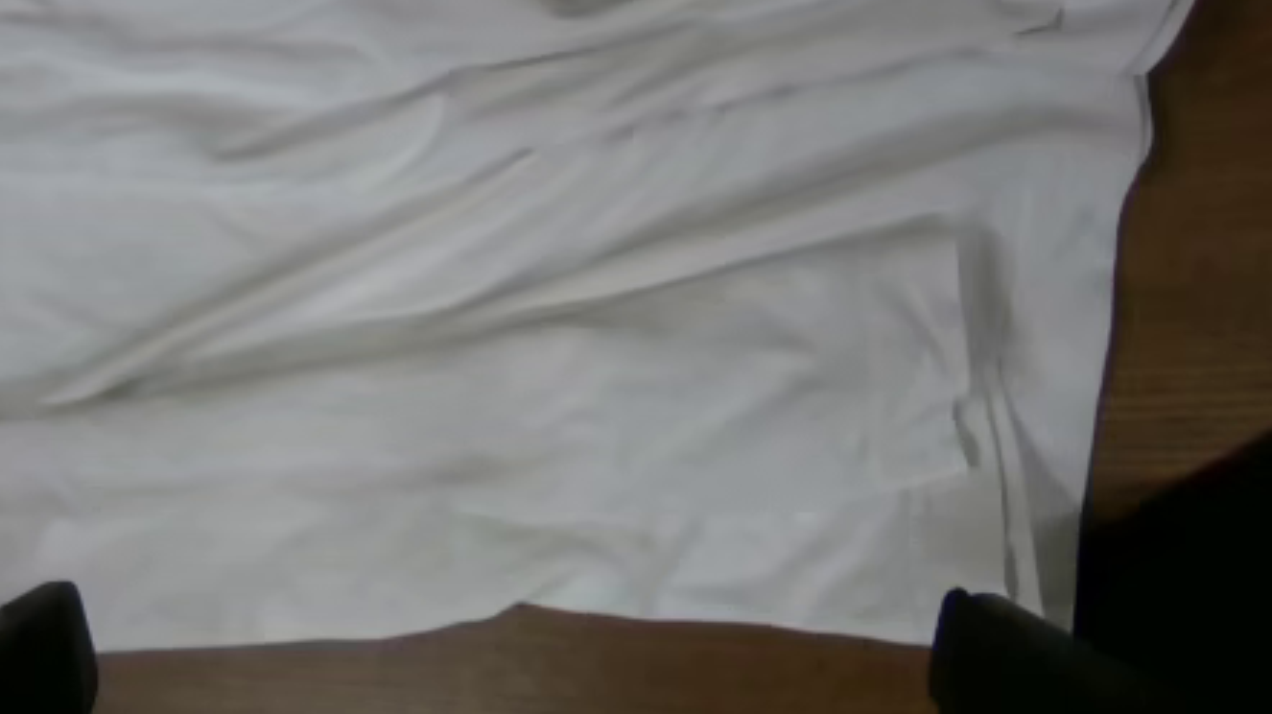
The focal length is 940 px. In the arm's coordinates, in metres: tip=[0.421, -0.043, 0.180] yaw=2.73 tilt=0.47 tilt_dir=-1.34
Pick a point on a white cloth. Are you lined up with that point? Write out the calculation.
White cloth: pixel (352, 283)
Where the gripper would land: (721, 372)
Error right in the picture: about -0.123 m
Error up in the picture: about 0.024 m
Picture right, in the arm's axes = (cos(yaw), sin(yaw)) = (cos(2.73), sin(2.73)) = (-0.916, 0.400)
Picture up, in the arm's axes = (-sin(yaw), cos(yaw)) = (-0.400, -0.916)
Move = error right * picture right + error up * picture up = -0.123 * (-0.916, 0.400) + 0.024 * (-0.400, -0.916) = (0.103, -0.071) m
Goal = tip + move = (0.421, -0.043) + (0.103, -0.071) = (0.524, -0.114) m
Length of the move = sqrt(0.103^2 + (-0.071)^2) = 0.125 m
Lined up (within 0.02 m)? 0.125 >= 0.02, so no
